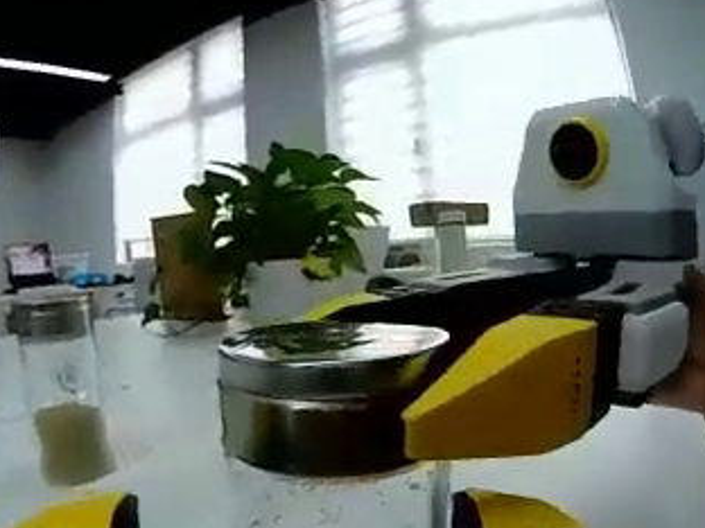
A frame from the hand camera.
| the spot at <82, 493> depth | 24 cm |
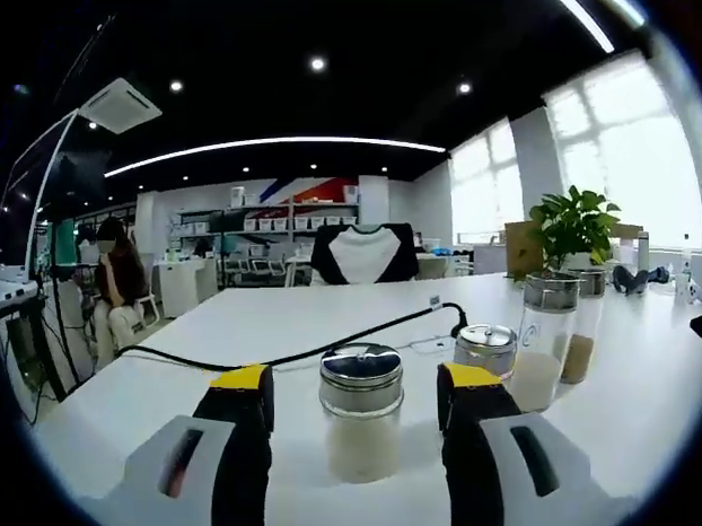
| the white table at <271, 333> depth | 39 cm |
